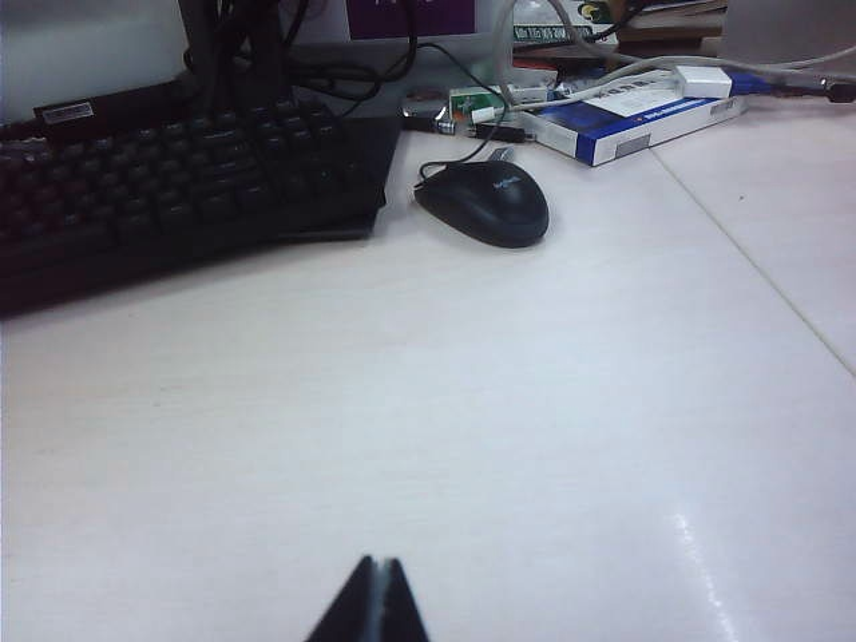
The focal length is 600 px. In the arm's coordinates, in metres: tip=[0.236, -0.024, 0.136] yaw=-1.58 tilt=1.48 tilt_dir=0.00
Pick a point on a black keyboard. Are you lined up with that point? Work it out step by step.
Black keyboard: at (162, 175)
Where the gripper would land if lowered straight down: below the image
Offset right in the image ≈ -0.183 m
Offset up in the image ≈ 0.328 m
Image right, in the arm's axes = (cos(yaw), sin(yaw)) = (cos(-1.58), sin(-1.58)) = (-0.009, -1.000)
Image up, in the arm's axes = (-sin(yaw), cos(yaw)) = (1.000, -0.009)
Move = offset right * image right + offset up * image up = -0.183 * (-0.009, -1.000) + 0.328 * (1.000, -0.009) = (0.330, 0.180) m
New position = tip + move = (0.236, -0.024) + (0.330, 0.180) = (0.566, 0.156) m
Length of the move = sqrt(0.330^2 + 0.180^2) = 0.376 m
Lined up (within 0.02 m)? 0.376 >= 0.02, so no
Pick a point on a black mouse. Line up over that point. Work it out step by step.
Black mouse: at (488, 203)
Where the gripper would land if lowered straight down: below the image
Offset right in the image ≈ 0.030 m
Offset up in the image ≈ 0.310 m
Image right, in the arm's axes = (cos(yaw), sin(yaw)) = (cos(-1.58), sin(-1.58)) = (-0.009, -1.000)
Image up, in the arm's axes = (-sin(yaw), cos(yaw)) = (1.000, -0.009)
Move = offset right * image right + offset up * image up = 0.030 * (-0.009, -1.000) + 0.310 * (1.000, -0.009) = (0.310, -0.033) m
New position = tip + move = (0.236, -0.024) + (0.310, -0.033) = (0.546, -0.057) m
Length of the move = sqrt(0.310^2 + (-0.033)^2) = 0.312 m
Lined up already (within 0.02 m)? 0.312 >= 0.02, so no
